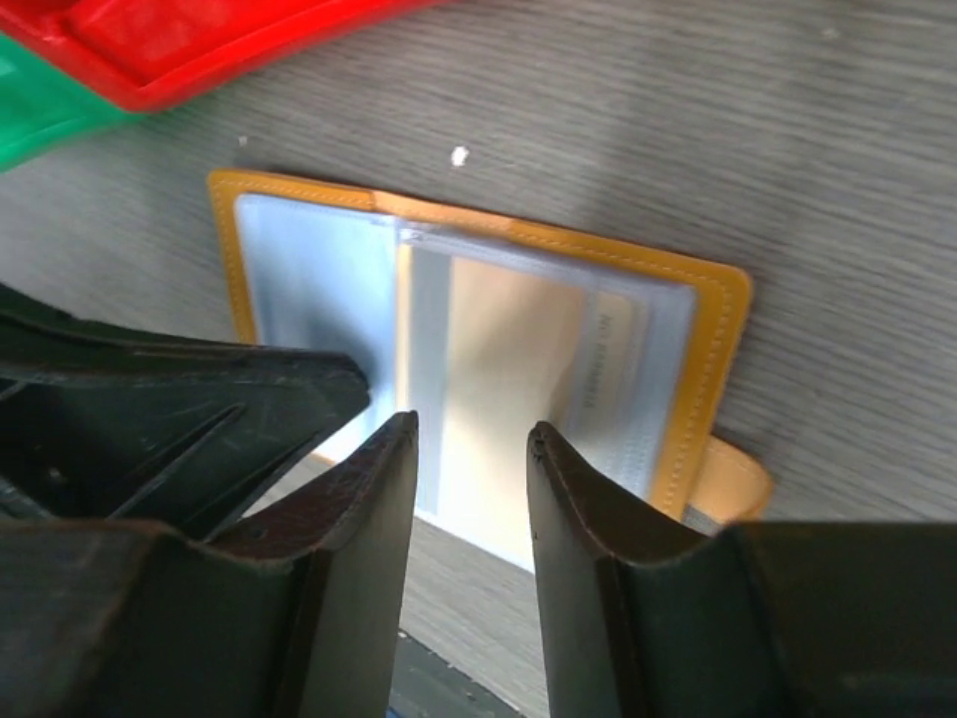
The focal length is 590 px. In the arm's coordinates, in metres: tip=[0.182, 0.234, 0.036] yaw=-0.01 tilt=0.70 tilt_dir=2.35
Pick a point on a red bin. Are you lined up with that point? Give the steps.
Red bin: pixel (144, 53)
Where the gripper would land, going straight down: (500, 404)
Gap right in the picture ≈ -0.077 m
Gap up in the picture ≈ 0.087 m
Picture right, in the arm's axes = (cos(yaw), sin(yaw)) = (cos(-0.01), sin(-0.01)) = (1.000, -0.010)
Picture up, in the arm's axes = (-sin(yaw), cos(yaw)) = (0.010, 1.000)
Move = gap right * picture right + gap up * picture up = -0.077 * (1.000, -0.010) + 0.087 * (0.010, 1.000) = (-0.076, 0.088) m
New position = tip + move = (0.182, 0.234) + (-0.076, 0.088) = (0.106, 0.322) m
Distance to move = sqrt((-0.076)^2 + 0.088^2) = 0.116 m
Lined up (within 0.02 m)? 0.116 >= 0.02, so no
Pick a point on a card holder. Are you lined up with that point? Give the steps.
Card holder: pixel (486, 322)
Where the gripper would land, going straight down: (500, 404)
Gap right in the picture ≈ -0.004 m
Gap up in the picture ≈ 0.024 m
Picture right, in the arm's axes = (cos(yaw), sin(yaw)) = (cos(-0.01), sin(-0.01)) = (1.000, -0.010)
Picture up, in the arm's axes = (-sin(yaw), cos(yaw)) = (0.010, 1.000)
Move = gap right * picture right + gap up * picture up = -0.004 * (1.000, -0.010) + 0.024 * (0.010, 1.000) = (-0.004, 0.024) m
New position = tip + move = (0.182, 0.234) + (-0.004, 0.024) = (0.178, 0.258) m
Distance to move = sqrt((-0.004)^2 + 0.024^2) = 0.024 m
Lined up (within 0.02 m)? 0.024 >= 0.02, so no
